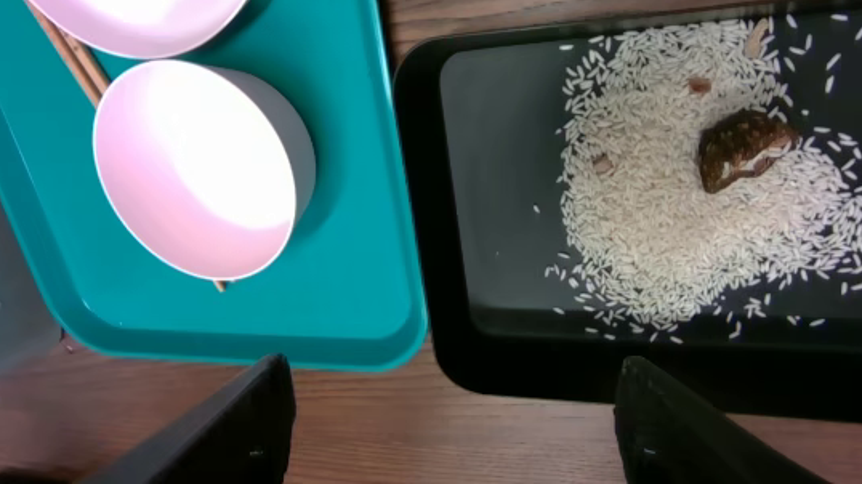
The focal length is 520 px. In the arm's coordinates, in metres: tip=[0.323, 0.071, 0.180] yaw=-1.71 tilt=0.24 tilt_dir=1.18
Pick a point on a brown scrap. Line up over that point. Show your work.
Brown scrap: at (736, 141)
Spot straight below the gripper: (538, 135)
Error right in the image ~ 0.085 m
Error up in the image ~ 0.009 m
Image right, in the arm's axes = (cos(yaw), sin(yaw)) = (cos(-1.71), sin(-1.71)) = (-0.139, -0.990)
Image up, in the arm's axes = (-sin(yaw), cos(yaw)) = (0.990, -0.139)
Move = error right * image right + error up * image up = 0.085 * (-0.139, -0.990) + 0.009 * (0.990, -0.139) = (-0.003, -0.085) m
Goal = tip + move = (0.323, 0.071) + (-0.003, -0.085) = (0.320, -0.014) m
Length of the move = sqrt((-0.003)**2 + (-0.085)**2) = 0.085 m
Lined up before the move (within 0.02 m)? 0.085 >= 0.02, so no
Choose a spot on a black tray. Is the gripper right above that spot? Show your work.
Black tray: at (479, 98)
Spot straight below the gripper: (538, 135)
Error right in the image ~ -0.031 m
Error up in the image ~ 0.017 m
Image right, in the arm's axes = (cos(yaw), sin(yaw)) = (cos(-1.71), sin(-1.71)) = (-0.139, -0.990)
Image up, in the arm's axes = (-sin(yaw), cos(yaw)) = (0.990, -0.139)
Move = error right * image right + error up * image up = -0.031 * (-0.139, -0.990) + 0.017 * (0.990, -0.139) = (0.021, 0.028) m
Goal = tip + move = (0.323, 0.071) + (0.021, 0.028) = (0.344, 0.099) m
Length of the move = sqrt(0.021**2 + 0.028**2) = 0.035 m
Lined up (within 0.02 m)? 0.035 >= 0.02, so no
